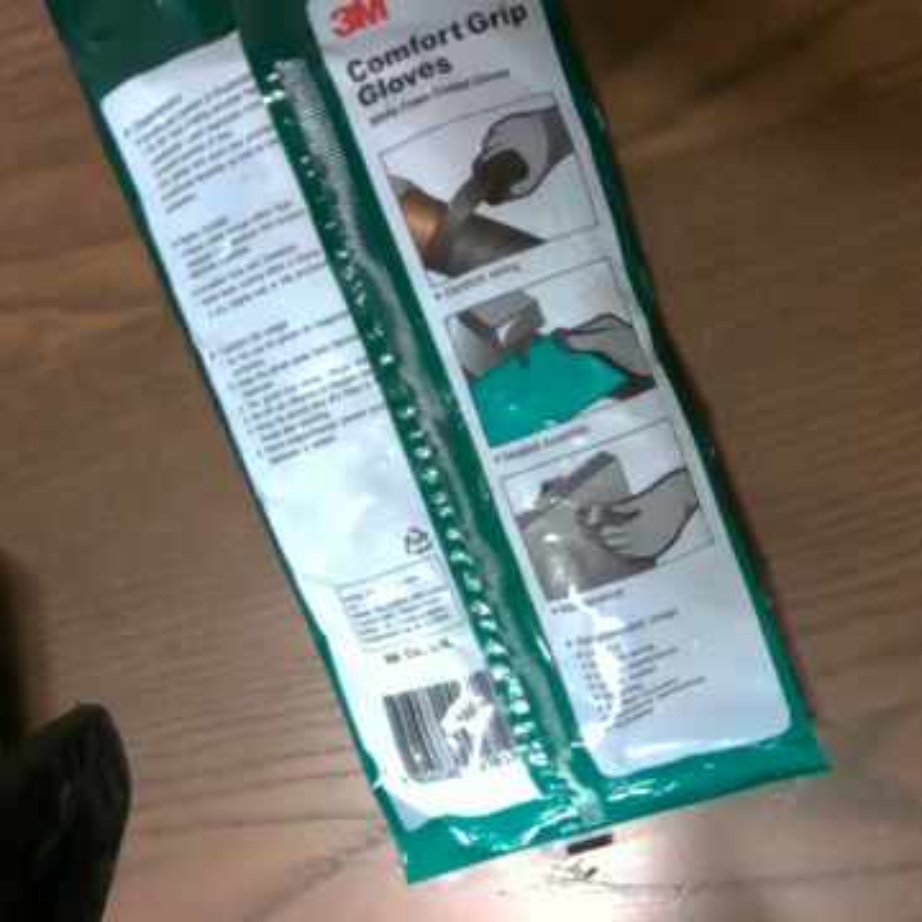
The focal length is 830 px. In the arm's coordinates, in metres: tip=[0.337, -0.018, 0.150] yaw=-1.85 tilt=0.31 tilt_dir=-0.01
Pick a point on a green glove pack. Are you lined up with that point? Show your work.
Green glove pack: pixel (357, 142)
Going straight down, the gripper lands at: (568, 516)
Error right in the image ~ -0.058 m
Error up in the image ~ 0.102 m
Image right, in the arm's axes = (cos(yaw), sin(yaw)) = (cos(-1.85), sin(-1.85)) = (-0.276, -0.961)
Image up, in the arm's axes = (-sin(yaw), cos(yaw)) = (0.961, -0.276)
Move = error right * image right + error up * image up = -0.058 * (-0.276, -0.961) + 0.102 * (0.961, -0.276) = (0.114, 0.028) m
Target = tip + move = (0.337, -0.018) + (0.114, 0.028) = (0.451, 0.010) m
Length of the move = sqrt(0.114**2 + 0.028**2) = 0.117 m
Lined up (within 0.02 m)? 0.117 >= 0.02, so no
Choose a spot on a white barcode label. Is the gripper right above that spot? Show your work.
White barcode label: pixel (454, 738)
Going straight down, the gripper lands at: (568, 516)
Error right in the image ~ -0.034 m
Error up in the image ~ -0.071 m
Image right, in the arm's axes = (cos(yaw), sin(yaw)) = (cos(-1.85), sin(-1.85)) = (-0.276, -0.961)
Image up, in the arm's axes = (-sin(yaw), cos(yaw)) = (0.961, -0.276)
Move = error right * image right + error up * image up = -0.034 * (-0.276, -0.961) + (-0.071) * (0.961, -0.276) = (-0.059, 0.052) m
Target = tip + move = (0.337, -0.018) + (-0.059, 0.052) = (0.278, 0.034) m
Length of the move = sqrt((-0.059)**2 + 0.052**2) = 0.079 m
Lined up (within 0.02 m)? 0.079 >= 0.02, so no
